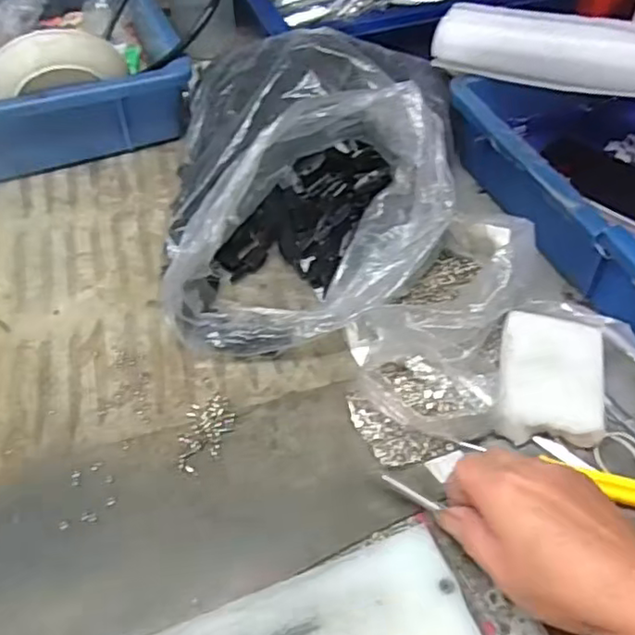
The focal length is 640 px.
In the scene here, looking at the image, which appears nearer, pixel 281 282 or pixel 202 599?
pixel 202 599

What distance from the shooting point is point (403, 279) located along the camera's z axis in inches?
16.27

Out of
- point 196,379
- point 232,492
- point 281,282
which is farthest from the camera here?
point 281,282

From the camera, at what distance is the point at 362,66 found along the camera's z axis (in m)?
0.467

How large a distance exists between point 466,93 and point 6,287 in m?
0.391

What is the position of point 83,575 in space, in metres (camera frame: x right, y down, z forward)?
(-0.125, 0.138, 0.340)

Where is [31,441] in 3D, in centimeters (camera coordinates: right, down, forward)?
(-17.6, 7.6, 39.2)

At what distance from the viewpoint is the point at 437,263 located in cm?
49.2

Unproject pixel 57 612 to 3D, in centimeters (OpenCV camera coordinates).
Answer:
(-13.3, 15.1, 32.7)

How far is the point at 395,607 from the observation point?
0.321 m

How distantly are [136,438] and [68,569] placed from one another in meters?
0.084

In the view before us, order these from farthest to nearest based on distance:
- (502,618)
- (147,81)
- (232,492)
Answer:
(147,81)
(232,492)
(502,618)

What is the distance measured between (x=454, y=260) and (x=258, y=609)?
29.2 cm

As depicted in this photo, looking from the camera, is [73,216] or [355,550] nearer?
[355,550]

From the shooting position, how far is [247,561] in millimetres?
343

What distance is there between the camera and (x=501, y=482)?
0.301m

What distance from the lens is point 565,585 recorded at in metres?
0.276

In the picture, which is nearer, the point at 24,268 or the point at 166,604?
the point at 166,604

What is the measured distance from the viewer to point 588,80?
497 mm

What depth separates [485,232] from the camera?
17.44 inches

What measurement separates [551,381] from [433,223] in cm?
12.4

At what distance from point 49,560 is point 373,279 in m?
0.255
